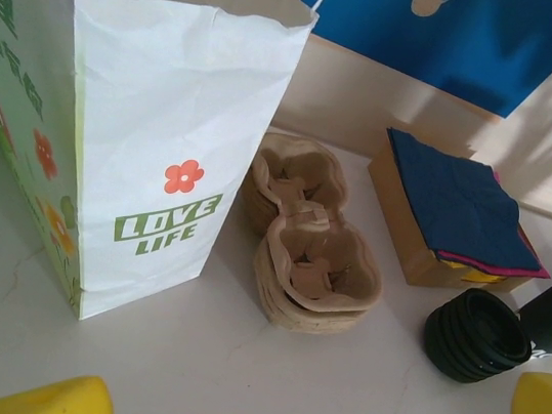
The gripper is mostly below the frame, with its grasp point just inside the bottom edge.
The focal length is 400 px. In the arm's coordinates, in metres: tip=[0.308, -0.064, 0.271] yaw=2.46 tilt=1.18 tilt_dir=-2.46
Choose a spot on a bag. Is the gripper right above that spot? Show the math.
Bag: at (170, 154)
Where the gripper would land: below the image
Error right in the image ≈ -0.048 m
Error up in the image ≈ 0.144 m
Image right, in the arm's axes = (cos(yaw), sin(yaw)) = (cos(2.46), sin(2.46)) = (-0.777, 0.630)
Image up, in the arm's axes = (-sin(yaw), cos(yaw)) = (-0.630, -0.777)
Move = error right × image right + error up × image up = -0.048 × (-0.777, 0.630) + 0.144 × (-0.630, -0.777) = (-0.053, -0.142) m
Goal = tip + move = (0.308, -0.064) + (-0.053, -0.142) = (0.255, -0.206) m
Length of the move = √((-0.053)² + (-0.142)²) = 0.152 m
Lined up (within 0.02 m)? 0.152 ≥ 0.02, so no
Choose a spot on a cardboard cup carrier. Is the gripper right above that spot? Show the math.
Cardboard cup carrier: at (308, 246)
Where the gripper would land: below the image
Error right in the image ≈ 0.096 m
Error up in the image ≈ 0.218 m
Image right, in the arm's axes = (cos(yaw), sin(yaw)) = (cos(2.46), sin(2.46)) = (-0.777, 0.630)
Image up, in the arm's axes = (-sin(yaw), cos(yaw)) = (-0.630, -0.777)
Move = error right × image right + error up × image up = 0.096 × (-0.777, 0.630) + 0.218 × (-0.630, -0.777) = (-0.212, -0.109) m
Goal = tip + move = (0.308, -0.064) + (-0.212, -0.109) = (0.096, -0.173) m
Length of the move = √((-0.212)² + (-0.109)²) = 0.238 m
Lined up (within 0.02 m)? 0.238 ≥ 0.02, so no
